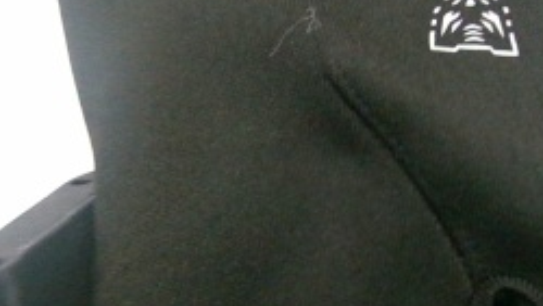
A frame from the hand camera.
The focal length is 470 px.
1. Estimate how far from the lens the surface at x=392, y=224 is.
About 0.067 metres from the camera.
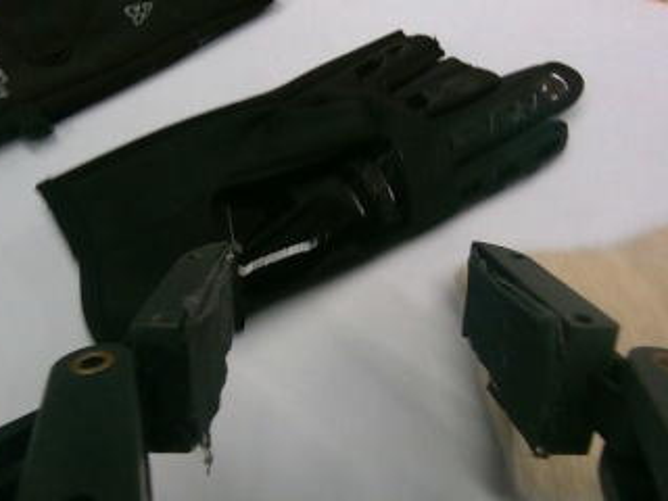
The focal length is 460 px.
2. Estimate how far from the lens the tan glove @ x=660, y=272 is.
About 0.163 metres from the camera.
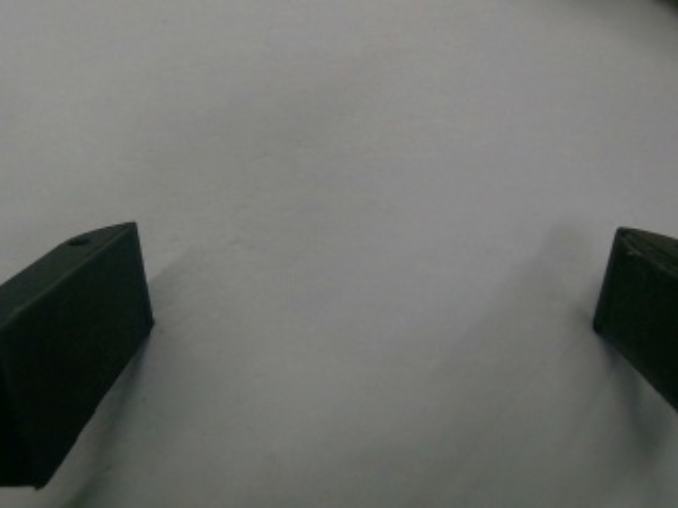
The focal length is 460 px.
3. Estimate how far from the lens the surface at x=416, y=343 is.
About 0.097 metres from the camera.
